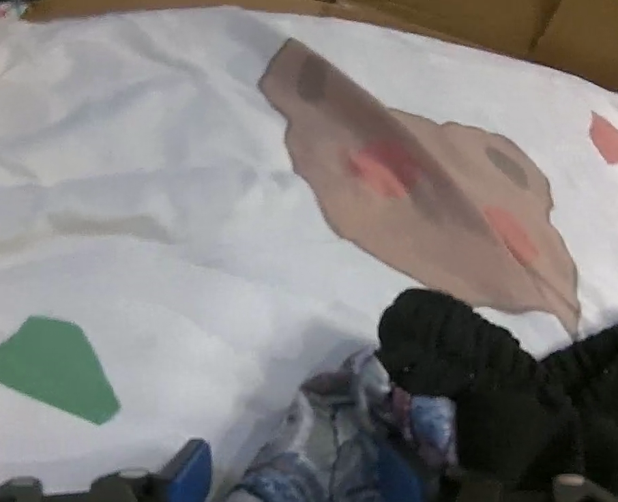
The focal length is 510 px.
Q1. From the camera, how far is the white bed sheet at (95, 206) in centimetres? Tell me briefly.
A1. The depth is 21.1 cm.

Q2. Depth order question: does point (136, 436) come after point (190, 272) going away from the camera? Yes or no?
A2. no

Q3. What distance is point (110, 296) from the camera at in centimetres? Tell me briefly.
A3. About 19.0 cm.

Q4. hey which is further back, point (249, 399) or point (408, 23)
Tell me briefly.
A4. I'd go with point (408, 23).

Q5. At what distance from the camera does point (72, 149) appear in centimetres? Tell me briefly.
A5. Around 23.0 cm.

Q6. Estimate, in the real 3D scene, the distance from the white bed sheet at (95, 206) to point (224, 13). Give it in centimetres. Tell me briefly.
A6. It's about 20.2 cm.

